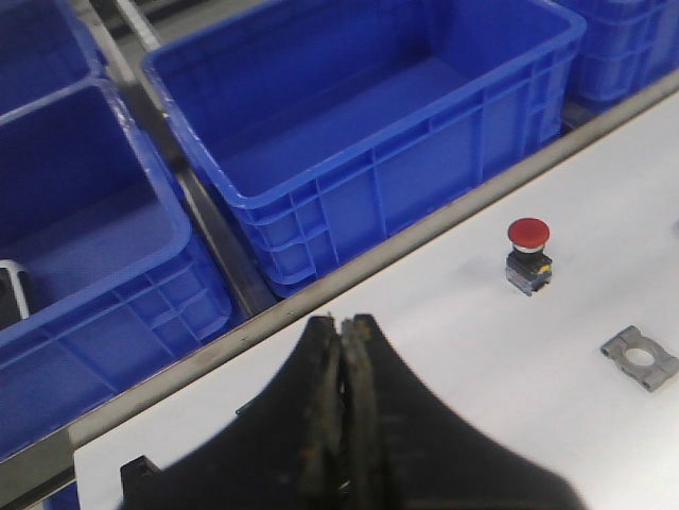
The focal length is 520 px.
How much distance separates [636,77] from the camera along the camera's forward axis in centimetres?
62.7

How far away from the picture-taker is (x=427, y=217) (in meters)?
0.59

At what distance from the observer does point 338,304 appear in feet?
1.91

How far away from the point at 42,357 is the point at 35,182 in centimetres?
30.0

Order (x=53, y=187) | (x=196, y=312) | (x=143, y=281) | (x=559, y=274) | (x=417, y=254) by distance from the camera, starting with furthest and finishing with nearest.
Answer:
(x=53, y=187) > (x=417, y=254) > (x=559, y=274) > (x=196, y=312) > (x=143, y=281)

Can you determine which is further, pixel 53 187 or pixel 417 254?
pixel 53 187

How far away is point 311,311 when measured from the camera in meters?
0.57

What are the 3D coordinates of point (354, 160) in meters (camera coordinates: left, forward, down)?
(-0.014, 0.486, -0.068)

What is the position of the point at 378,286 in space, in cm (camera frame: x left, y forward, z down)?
(-4.4, 60.3, 6.1)

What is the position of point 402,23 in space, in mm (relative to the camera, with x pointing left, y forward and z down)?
(-90, 759, -302)

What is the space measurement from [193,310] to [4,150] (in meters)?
0.32

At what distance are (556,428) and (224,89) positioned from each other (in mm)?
546

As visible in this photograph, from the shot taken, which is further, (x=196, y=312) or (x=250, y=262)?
(x=250, y=262)

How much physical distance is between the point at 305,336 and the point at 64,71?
2.716 feet

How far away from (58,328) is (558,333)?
0.45 meters

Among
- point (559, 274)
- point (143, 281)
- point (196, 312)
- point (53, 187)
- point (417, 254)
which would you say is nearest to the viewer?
point (143, 281)

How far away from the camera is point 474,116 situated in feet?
1.73

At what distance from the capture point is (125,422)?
1.753 ft

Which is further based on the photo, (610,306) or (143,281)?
(610,306)

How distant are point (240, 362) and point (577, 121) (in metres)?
0.50

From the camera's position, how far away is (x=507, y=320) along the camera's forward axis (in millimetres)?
536

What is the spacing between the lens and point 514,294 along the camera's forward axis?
1.820 feet

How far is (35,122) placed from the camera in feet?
2.00
